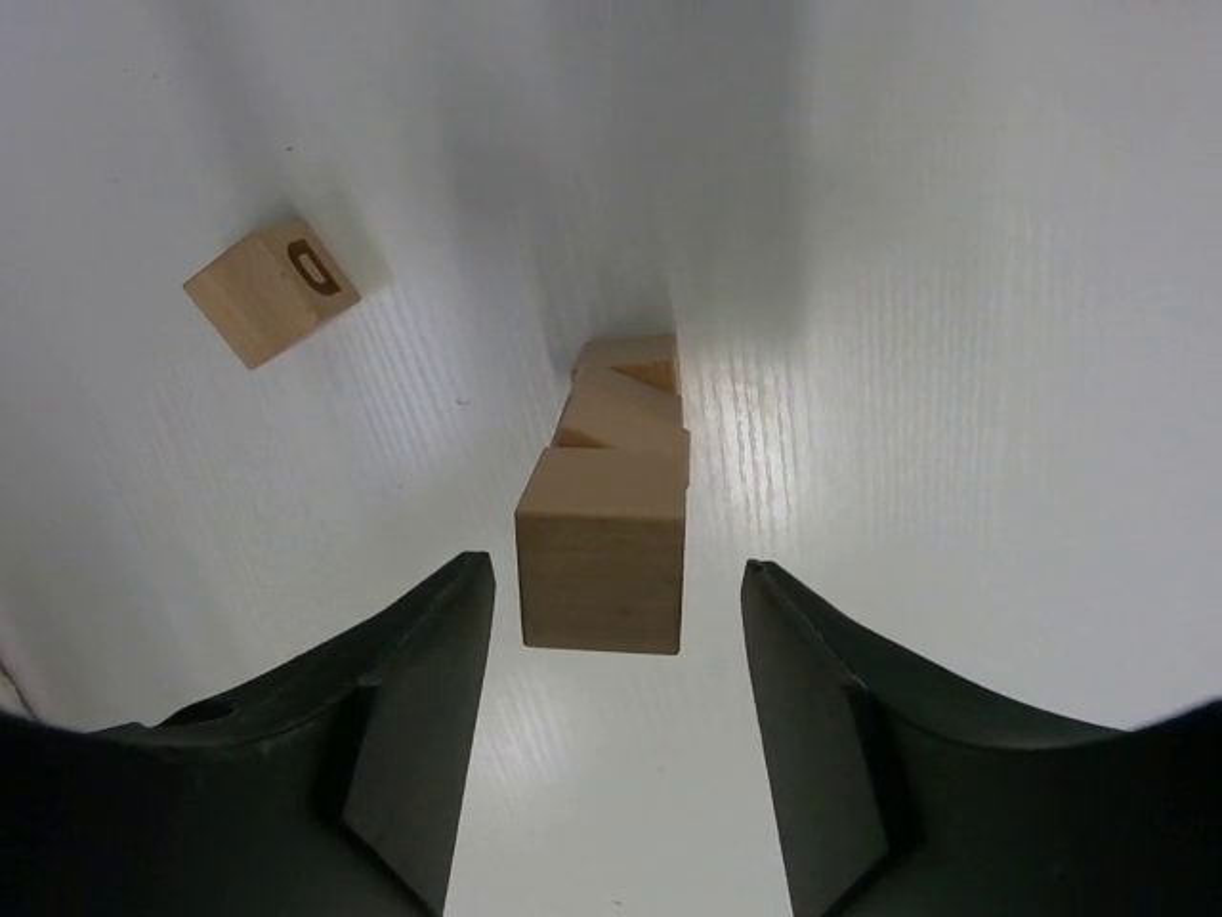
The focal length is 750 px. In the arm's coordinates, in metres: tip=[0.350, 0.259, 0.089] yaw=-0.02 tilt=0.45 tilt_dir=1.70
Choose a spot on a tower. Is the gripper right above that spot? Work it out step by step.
Tower: pixel (604, 545)
Going straight down, the gripper lands at: (610, 576)
Offset right in the image ≈ 0.000 m
Offset up in the image ≈ 0.014 m
Image right, in the arm's axes = (cos(yaw), sin(yaw)) = (cos(-0.02), sin(-0.02)) = (1.000, -0.020)
Image up, in the arm's axes = (-sin(yaw), cos(yaw)) = (0.020, 1.000)
Move = offset right · image right + offset up · image up = 0.000 · (1.000, -0.020) + 0.014 · (0.020, 1.000) = (0.000, 0.014) m
Target = tip + move = (0.350, 0.259) + (0.000, 0.014) = (0.350, 0.273) m
Distance to move = √(0.000² + 0.014²) = 0.014 m
Lined up (within 0.02 m)? 0.014 < 0.02, so yes
